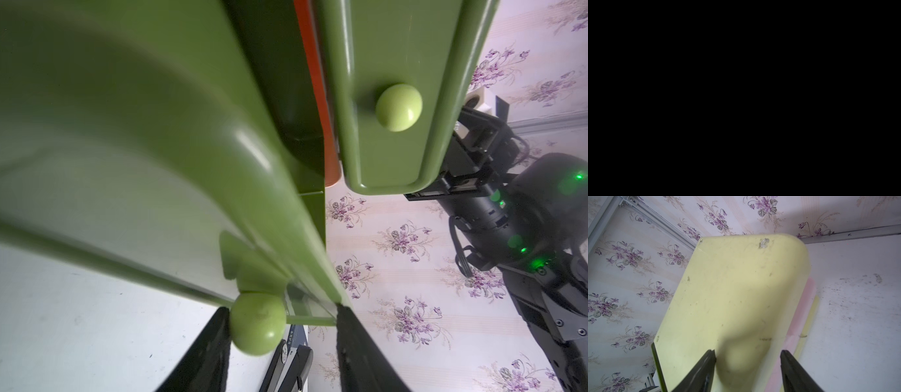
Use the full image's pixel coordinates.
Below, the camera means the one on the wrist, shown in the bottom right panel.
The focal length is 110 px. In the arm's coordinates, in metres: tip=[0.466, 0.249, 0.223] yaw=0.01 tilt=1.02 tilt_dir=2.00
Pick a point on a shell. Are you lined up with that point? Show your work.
Shell: at (732, 298)
Where the gripper would land, going straight down: (746, 355)
Gap right in the image ~ -0.010 m
Gap up in the image ~ 0.048 m
Image right, in the arm's axes = (cos(yaw), sin(yaw)) = (cos(0.01), sin(0.01)) = (1.000, 0.010)
Image up, in the arm's axes = (-sin(yaw), cos(yaw)) = (-0.010, 1.000)
Move = gap right * image right + gap up * image up = -0.010 * (1.000, 0.010) + 0.048 * (-0.010, 1.000) = (-0.010, 0.048) m
Target = tip + move = (0.466, 0.249) + (-0.010, 0.048) = (0.456, 0.297) m
Distance to move = sqrt((-0.010)**2 + 0.048**2) = 0.049 m
Lined up (within 0.02 m)? 0.049 >= 0.02, so no
